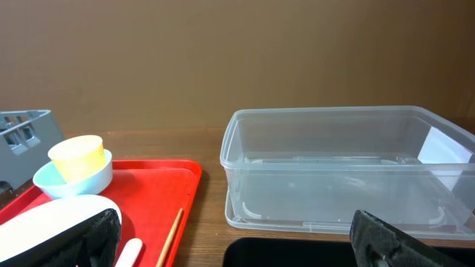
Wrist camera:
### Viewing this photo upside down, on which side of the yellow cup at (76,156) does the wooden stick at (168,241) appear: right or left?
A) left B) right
A)

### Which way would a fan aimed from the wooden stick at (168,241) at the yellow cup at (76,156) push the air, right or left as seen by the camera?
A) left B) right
A)

